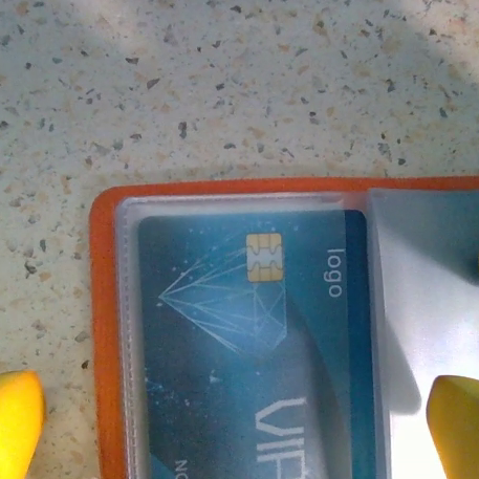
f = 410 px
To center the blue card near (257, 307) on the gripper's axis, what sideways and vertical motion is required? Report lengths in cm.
Right: 0.6 centimeters, up: 1.1 centimeters.
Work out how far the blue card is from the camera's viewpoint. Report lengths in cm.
10.6 centimeters.
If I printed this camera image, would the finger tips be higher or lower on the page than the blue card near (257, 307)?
Lower.
